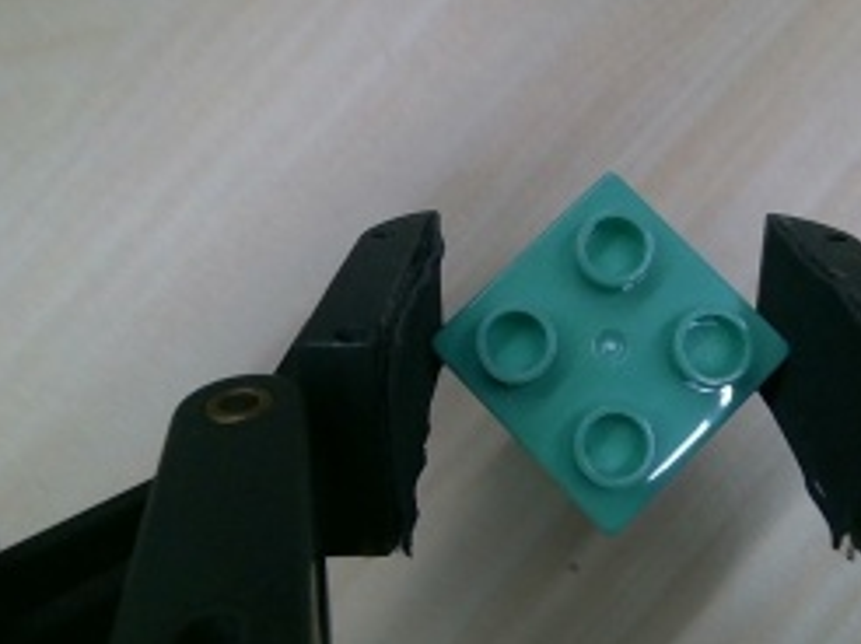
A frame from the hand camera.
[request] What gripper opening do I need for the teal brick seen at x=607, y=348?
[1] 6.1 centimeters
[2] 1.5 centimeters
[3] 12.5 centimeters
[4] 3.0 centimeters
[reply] [4]
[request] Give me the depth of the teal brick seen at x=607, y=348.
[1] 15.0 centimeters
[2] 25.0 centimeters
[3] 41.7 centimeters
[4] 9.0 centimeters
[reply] [4]
